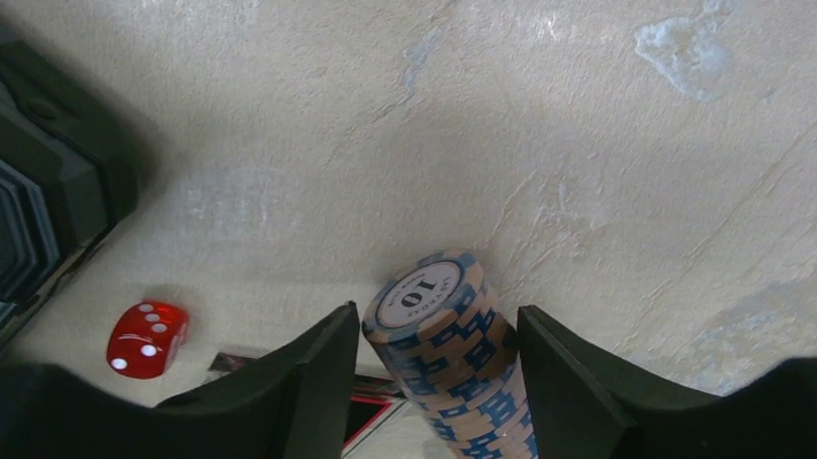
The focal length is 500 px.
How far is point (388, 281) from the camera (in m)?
0.169
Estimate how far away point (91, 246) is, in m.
0.120
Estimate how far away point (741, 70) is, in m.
0.154
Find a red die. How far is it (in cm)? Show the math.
Pixel: (145, 336)
Edge pixels: (116, 323), (174, 352)
Span in pixels = √((174 − 116)² + (352 − 323)²) = 65 px
True span ≈ 2.0 cm
Depth = focal length × true span / span in pixels = 500 × 2.0 / 65 = 15.4 cm
